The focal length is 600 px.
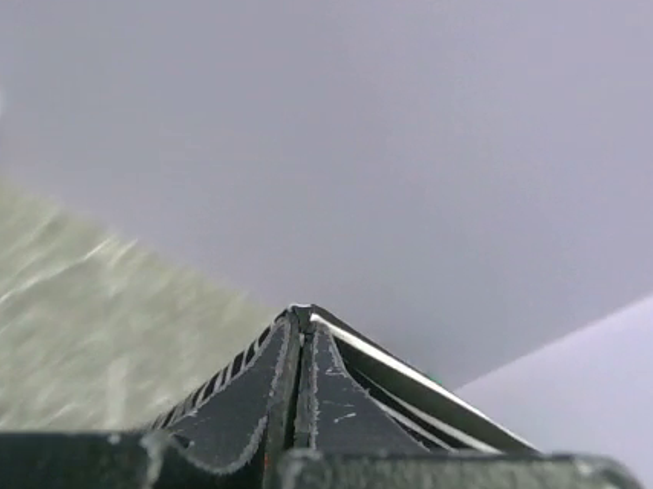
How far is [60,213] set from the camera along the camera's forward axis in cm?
72.3

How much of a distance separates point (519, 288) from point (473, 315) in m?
0.092

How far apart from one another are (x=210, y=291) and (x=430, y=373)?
1.555ft

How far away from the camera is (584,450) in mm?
917

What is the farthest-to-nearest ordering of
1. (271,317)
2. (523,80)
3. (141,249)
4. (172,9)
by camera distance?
1. (271,317)
2. (141,249)
3. (523,80)
4. (172,9)

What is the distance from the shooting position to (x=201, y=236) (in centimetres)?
78.9

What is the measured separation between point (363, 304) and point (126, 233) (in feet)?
1.195

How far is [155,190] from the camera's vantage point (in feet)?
2.381

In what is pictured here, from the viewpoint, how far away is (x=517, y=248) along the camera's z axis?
84.4 centimetres

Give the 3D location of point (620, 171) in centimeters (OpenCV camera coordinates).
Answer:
(36.5, -9.0, 74.2)

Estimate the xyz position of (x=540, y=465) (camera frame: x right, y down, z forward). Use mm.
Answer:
(12, 12, 33)

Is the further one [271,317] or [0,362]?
[271,317]

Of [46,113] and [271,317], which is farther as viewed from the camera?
[271,317]

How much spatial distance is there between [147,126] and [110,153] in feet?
0.199

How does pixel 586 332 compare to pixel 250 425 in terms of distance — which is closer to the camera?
pixel 250 425

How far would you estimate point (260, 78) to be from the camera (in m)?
0.620

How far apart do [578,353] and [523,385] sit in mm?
112

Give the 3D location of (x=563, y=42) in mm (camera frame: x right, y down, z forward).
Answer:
(239, -204, 605)

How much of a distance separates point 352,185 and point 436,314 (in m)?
0.321

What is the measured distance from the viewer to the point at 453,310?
3.123 ft

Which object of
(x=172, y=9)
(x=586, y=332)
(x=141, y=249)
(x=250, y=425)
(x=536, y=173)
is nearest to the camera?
(x=250, y=425)

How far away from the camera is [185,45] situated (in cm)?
58.9

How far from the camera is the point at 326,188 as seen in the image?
73.8cm
